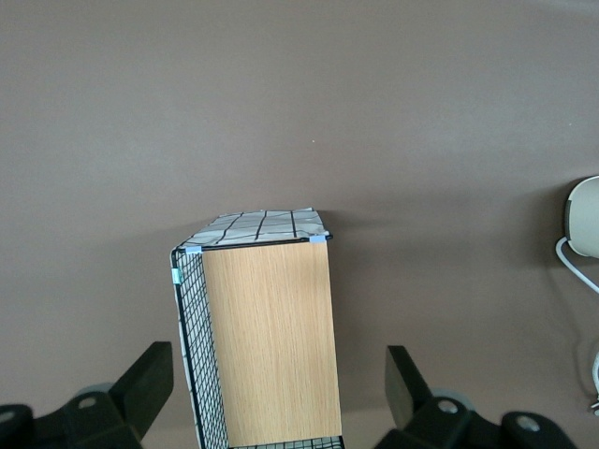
depth to pixel x=292, y=198:
57.6 cm.
3D dist pixel x=132, y=214 to pixel x=302, y=95:
32.2 cm.
pixel x=129, y=35 distance to camera:
53.1 cm.
pixel x=194, y=211 depth:
57.2 cm.
